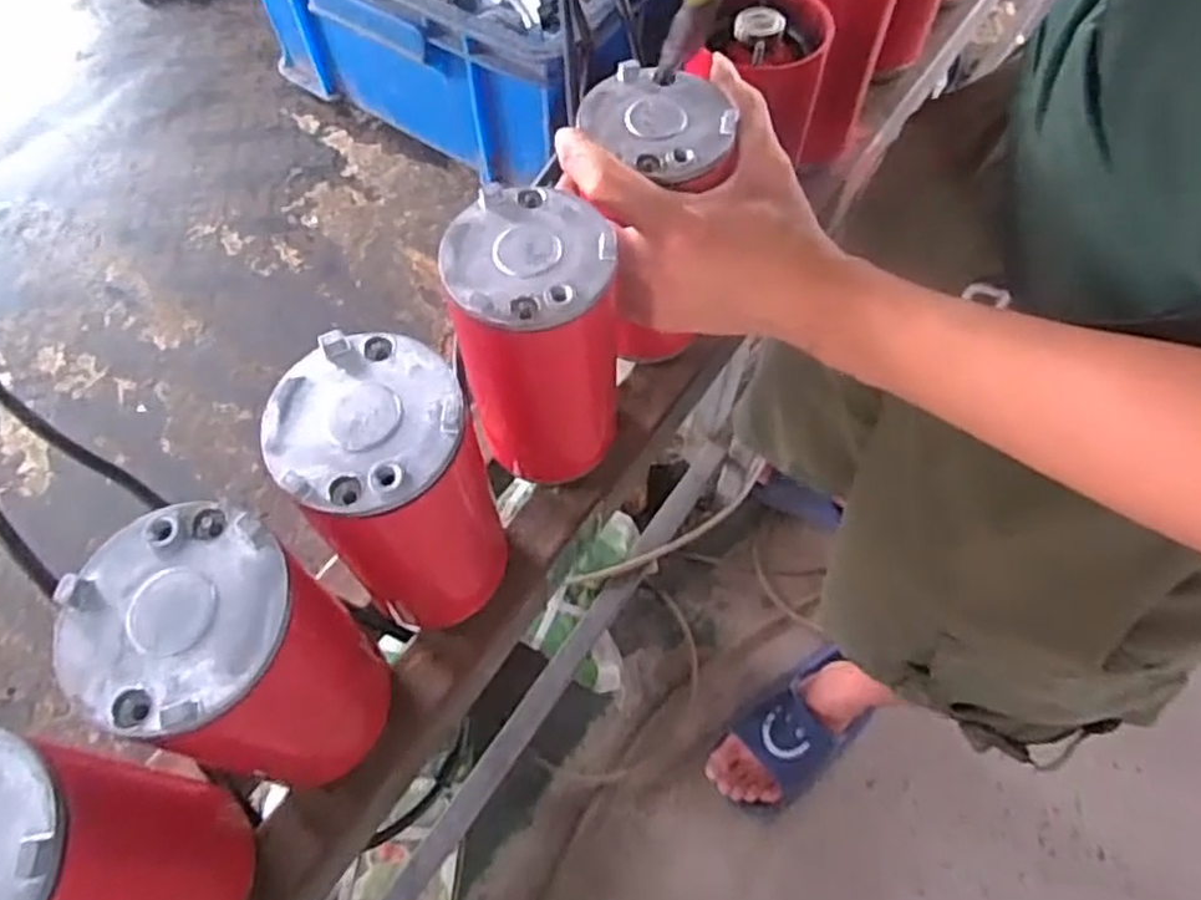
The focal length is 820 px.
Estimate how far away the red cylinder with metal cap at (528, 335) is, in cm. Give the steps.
Opposite edges: (530, 186), (530, 483)
Actual size ≈ 15.4 cm
Size in pixels = 483 − 186 = 297 px
Depth = focal length × actual size / size in pixels = 820 × 15.4 / 297 = 42.5 cm
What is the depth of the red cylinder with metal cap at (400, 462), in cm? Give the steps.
Opposite edges: (297, 361), (494, 595)
Actual size ≈ 14.4 cm
Size in pixels = √((494 − 297)² + (595 − 361)²) = 306 px
Depth = focal length × actual size / size in pixels = 820 × 14.4 / 306 = 38.6 cm
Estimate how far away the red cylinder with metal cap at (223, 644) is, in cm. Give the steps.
Opposite edges: (54, 665), (390, 665)
Actual size ≈ 14.1 cm
Size in pixels = 390 − 54 = 336 px
Depth = focal length × actual size / size in pixels = 820 × 14.1 / 336 = 34.4 cm
